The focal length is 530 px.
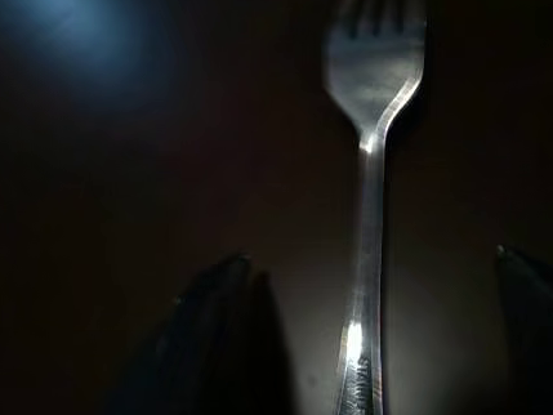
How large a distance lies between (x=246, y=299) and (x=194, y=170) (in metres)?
0.040

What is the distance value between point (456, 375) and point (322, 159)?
0.057 meters

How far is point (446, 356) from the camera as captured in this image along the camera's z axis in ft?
0.318

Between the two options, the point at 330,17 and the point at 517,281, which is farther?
the point at 330,17

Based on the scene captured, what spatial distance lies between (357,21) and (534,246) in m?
0.070

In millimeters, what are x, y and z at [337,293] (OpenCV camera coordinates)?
(13, 18, 112)

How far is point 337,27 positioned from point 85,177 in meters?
0.074

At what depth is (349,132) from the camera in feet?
0.424

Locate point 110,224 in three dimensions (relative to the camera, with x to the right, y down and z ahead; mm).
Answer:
(-38, 4, 128)

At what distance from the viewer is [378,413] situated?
0.097 meters

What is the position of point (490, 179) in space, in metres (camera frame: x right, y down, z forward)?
(0.046, -0.006, 0.110)

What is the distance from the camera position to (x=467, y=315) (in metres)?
0.099

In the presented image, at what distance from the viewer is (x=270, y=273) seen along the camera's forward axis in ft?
0.384

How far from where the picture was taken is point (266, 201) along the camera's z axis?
0.398 feet

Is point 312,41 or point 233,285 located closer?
point 233,285

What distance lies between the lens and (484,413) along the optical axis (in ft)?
0.299

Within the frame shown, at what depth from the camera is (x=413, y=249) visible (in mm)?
108

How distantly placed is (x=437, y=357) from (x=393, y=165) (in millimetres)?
46

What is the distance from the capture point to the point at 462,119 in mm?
117

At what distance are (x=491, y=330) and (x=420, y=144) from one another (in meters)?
0.043
